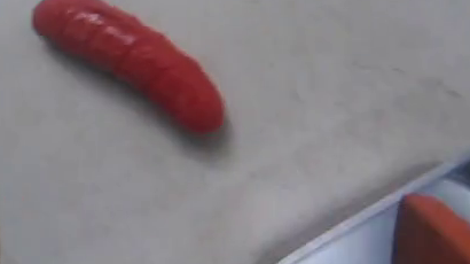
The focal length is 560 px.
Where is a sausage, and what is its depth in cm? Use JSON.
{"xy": [131, 61], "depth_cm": 23.7}
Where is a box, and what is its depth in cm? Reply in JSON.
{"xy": [331, 245], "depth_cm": 25.7}
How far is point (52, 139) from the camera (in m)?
0.259
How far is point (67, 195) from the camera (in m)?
0.258
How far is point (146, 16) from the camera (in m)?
0.267
